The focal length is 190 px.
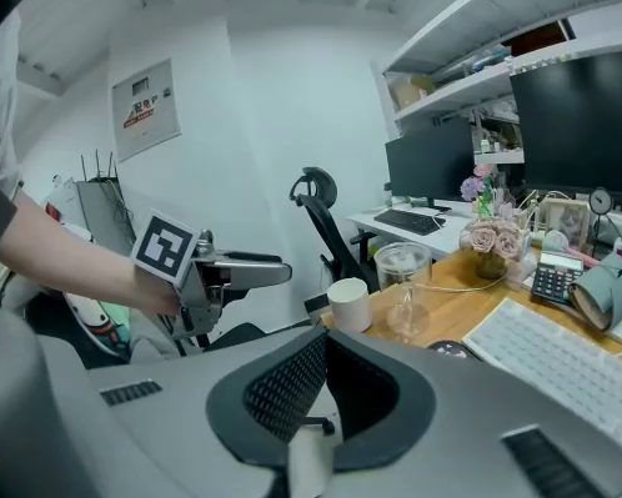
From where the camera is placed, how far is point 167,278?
17.6cm

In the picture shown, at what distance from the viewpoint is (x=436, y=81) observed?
1.070 m

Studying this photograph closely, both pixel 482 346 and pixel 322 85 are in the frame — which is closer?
pixel 482 346

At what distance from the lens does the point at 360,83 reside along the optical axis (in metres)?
1.132

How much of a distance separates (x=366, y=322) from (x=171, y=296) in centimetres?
33.4

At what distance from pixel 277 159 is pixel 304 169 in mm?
484

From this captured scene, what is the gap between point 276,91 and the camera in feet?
3.292

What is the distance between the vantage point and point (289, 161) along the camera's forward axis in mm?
1153

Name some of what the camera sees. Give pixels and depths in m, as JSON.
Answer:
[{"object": "cup", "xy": [349, 303], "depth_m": 0.337}]

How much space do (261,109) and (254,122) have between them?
0.107 m

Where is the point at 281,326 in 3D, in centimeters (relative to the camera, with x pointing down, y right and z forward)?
(59.9, -23.2, 141.5)

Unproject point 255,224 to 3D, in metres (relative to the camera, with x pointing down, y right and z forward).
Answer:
(-0.156, -0.353, 1.173)

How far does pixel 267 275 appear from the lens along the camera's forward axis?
8.50 inches

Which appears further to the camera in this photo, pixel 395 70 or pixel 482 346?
pixel 395 70

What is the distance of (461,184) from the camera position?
0.645 metres

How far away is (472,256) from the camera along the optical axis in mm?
453

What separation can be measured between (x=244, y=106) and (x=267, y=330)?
5.107ft

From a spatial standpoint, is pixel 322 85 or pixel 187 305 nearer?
pixel 187 305
